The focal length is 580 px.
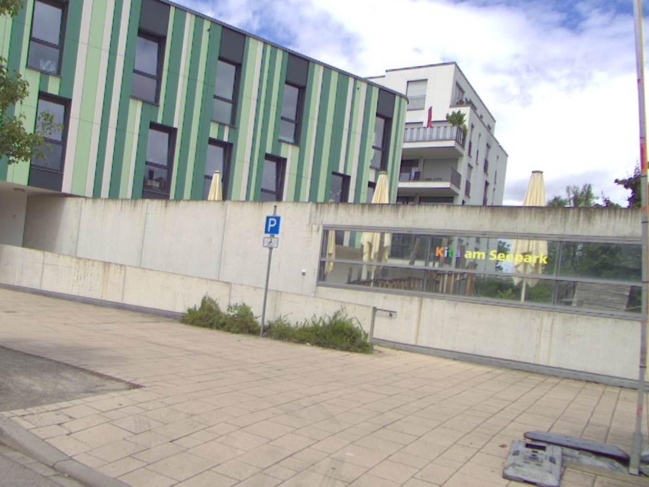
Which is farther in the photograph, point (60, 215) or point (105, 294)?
point (60, 215)

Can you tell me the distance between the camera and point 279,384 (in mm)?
7668

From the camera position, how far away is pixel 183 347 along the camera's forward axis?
33.0 ft

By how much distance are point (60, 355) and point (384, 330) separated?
8359 millimetres

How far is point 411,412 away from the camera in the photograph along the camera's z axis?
691 centimetres

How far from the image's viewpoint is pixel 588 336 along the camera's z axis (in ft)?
40.7

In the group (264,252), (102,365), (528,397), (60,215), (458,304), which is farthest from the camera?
(60,215)

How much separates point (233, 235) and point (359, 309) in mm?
5264

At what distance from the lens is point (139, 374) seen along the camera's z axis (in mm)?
7139

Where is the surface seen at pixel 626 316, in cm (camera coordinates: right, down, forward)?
(577, 140, 1218)

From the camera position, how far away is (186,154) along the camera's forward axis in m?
23.1

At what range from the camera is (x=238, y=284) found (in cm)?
1439

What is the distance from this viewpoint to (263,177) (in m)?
25.4

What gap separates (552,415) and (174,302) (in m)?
10.1

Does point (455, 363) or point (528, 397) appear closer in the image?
point (528, 397)

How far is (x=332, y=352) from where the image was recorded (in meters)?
11.6

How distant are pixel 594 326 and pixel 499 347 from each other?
5.96 ft

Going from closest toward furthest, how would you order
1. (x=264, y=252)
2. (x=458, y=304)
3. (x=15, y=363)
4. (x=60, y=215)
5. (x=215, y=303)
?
1. (x=15, y=363)
2. (x=458, y=304)
3. (x=215, y=303)
4. (x=264, y=252)
5. (x=60, y=215)

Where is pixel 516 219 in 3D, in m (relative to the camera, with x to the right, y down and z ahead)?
(4.03, -0.47, 13.31)

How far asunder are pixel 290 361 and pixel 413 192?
38.6 meters

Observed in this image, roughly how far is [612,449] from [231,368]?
190 inches

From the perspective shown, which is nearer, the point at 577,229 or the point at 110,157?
the point at 577,229

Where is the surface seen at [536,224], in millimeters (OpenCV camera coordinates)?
(4395, -352, 13114)
